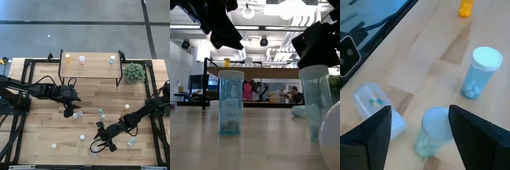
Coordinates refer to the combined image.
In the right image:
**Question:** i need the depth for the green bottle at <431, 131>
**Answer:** Depth: 10.8 cm.

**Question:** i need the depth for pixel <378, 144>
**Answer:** Depth: 7.1 cm.

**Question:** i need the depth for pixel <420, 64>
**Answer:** Depth: 22.3 cm.

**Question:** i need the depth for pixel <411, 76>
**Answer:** Depth: 21.0 cm.

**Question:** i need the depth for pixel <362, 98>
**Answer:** Depth: 16.2 cm.

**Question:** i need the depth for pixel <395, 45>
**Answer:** Depth: 24.5 cm.

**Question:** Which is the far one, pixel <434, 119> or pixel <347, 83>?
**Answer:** Pixel <347, 83> is further away.

